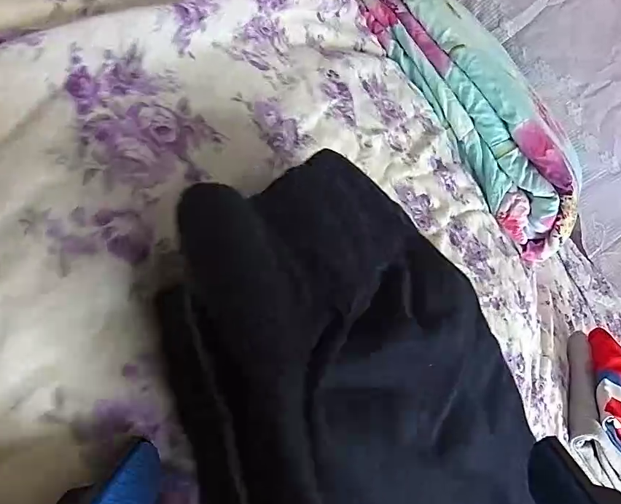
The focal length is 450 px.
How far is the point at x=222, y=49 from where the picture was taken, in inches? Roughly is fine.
Approx. 9 inches.
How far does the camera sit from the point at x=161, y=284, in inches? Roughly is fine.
Approx. 5 inches.
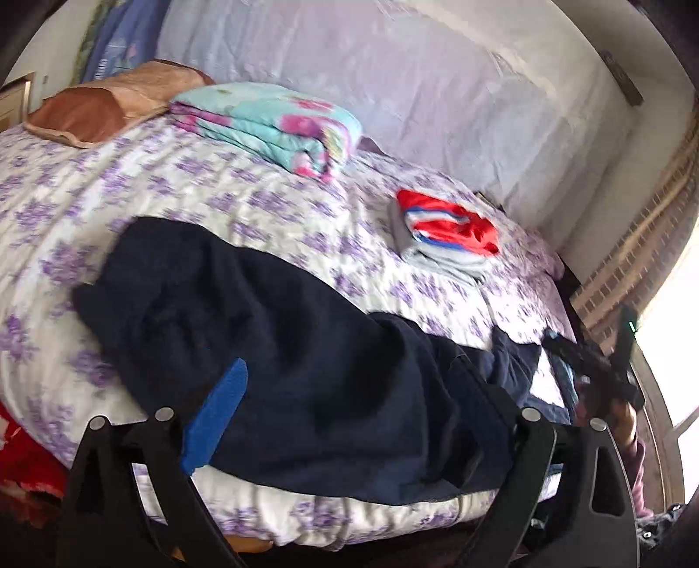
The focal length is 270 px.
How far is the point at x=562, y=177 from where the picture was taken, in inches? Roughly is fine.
Approx. 30 inches.
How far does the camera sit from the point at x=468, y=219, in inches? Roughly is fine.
Approx. 22 inches.
